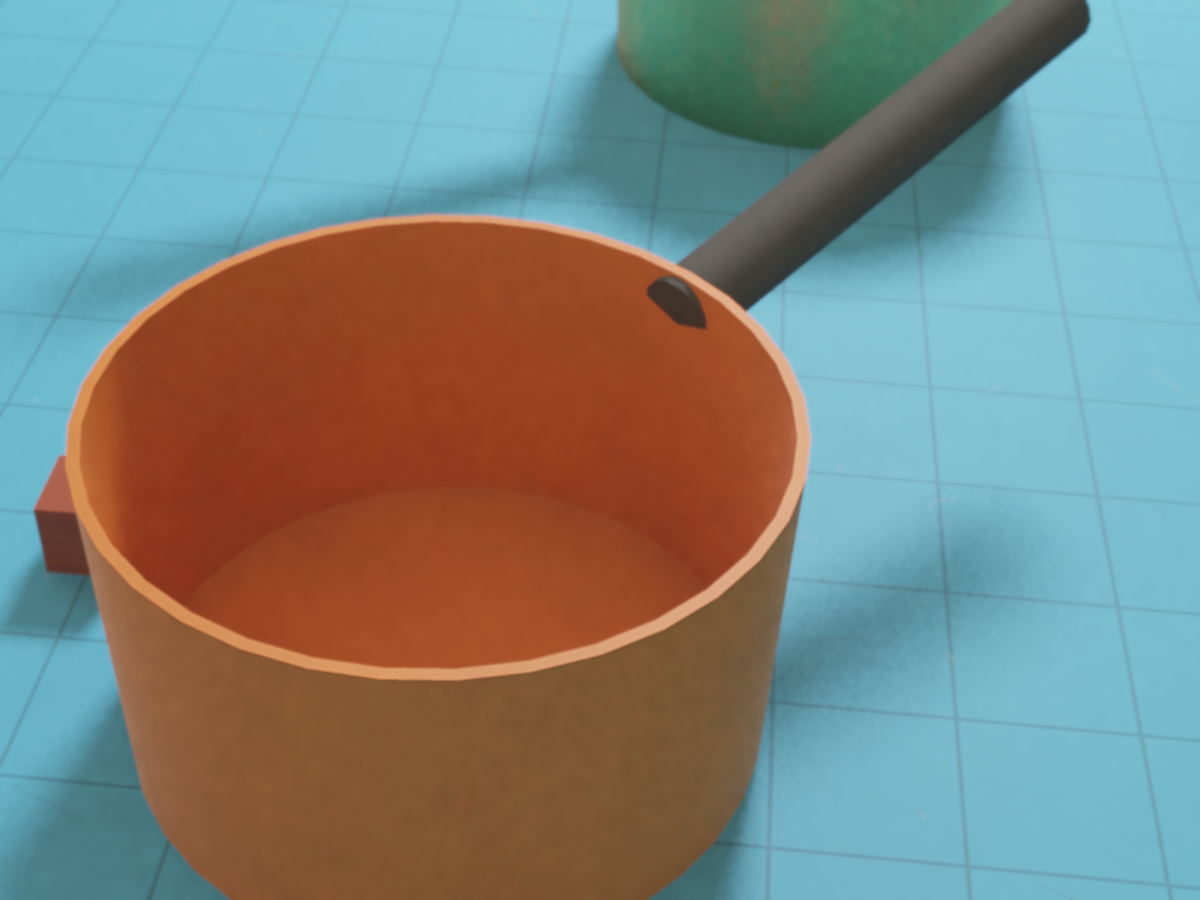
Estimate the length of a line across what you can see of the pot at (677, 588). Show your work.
True span: about 15.5 cm
Endpoints: (559, 226), (744, 792)
Apparent span = sqrt((744 - 559)^2 + (792 - 226)^2) = 595 px
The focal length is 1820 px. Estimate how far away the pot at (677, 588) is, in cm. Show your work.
Depth = focal length * true span / apparent span = 1820 * 15.5 / 595 = 47.4 cm
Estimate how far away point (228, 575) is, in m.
0.508
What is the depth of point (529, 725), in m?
0.369
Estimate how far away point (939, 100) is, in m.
0.510
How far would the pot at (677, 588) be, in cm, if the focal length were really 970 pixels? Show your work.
Depth = focal length * true span / apparent span = 970 * 15.5 / 595 = 25.3 cm
